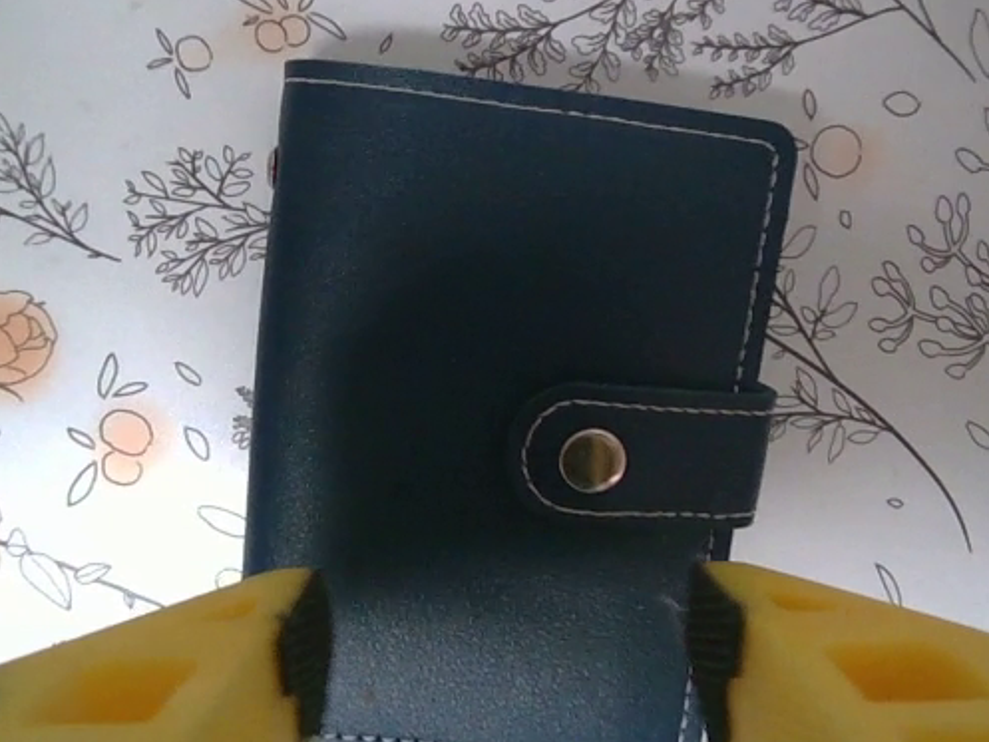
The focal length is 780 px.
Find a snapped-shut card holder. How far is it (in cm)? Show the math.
Location: (496, 329)
Endpoints: (255, 399), (765, 447)
Apparent span = sqrt((765 - 255)**2 + (447 - 399)**2) = 512 px
Actual span ~ 7.7 cm
Distance from the camera = focal length * actual span / apparent span = 780 * 7.7 / 512 = 11.7 cm
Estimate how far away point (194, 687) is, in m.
0.066
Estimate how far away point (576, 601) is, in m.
0.120
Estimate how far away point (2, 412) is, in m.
0.130
